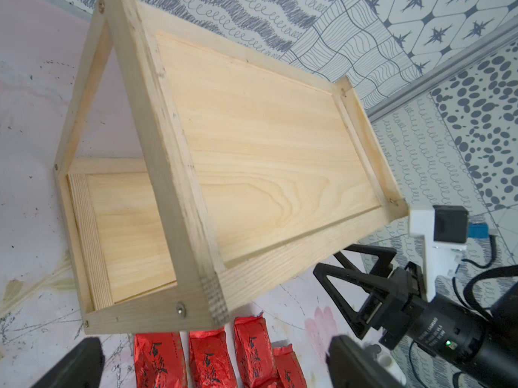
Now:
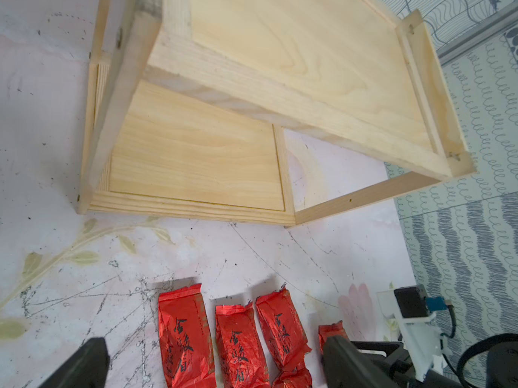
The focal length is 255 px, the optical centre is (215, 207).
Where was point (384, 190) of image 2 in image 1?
hidden
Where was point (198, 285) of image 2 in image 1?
hidden
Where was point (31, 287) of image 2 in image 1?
[10, 313]
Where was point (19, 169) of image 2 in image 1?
[5, 200]
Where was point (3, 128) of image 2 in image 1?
out of view
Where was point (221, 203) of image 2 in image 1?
hidden
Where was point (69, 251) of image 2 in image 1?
[49, 278]
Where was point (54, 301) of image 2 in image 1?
[33, 327]
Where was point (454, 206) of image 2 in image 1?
[403, 234]
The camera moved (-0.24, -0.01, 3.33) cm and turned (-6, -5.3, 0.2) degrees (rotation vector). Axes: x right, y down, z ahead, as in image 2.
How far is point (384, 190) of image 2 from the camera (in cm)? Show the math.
Same point in image 1: hidden, so can't triangulate
Depth ≈ 30.4 cm
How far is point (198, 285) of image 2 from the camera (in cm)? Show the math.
Same point in image 1: hidden, so can't triangulate
Depth ≈ 29.8 cm
